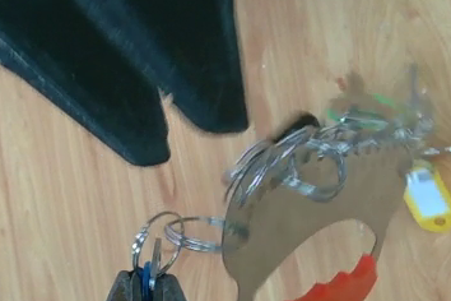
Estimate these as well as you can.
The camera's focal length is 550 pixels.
(1) What length does the yellow-tagged key have?
Solution: The estimated length of the yellow-tagged key is 0.040 meters.
(2) Estimate depth: the yellow-tagged key.
Solution: The distance between the lens and the yellow-tagged key is 0.301 meters.
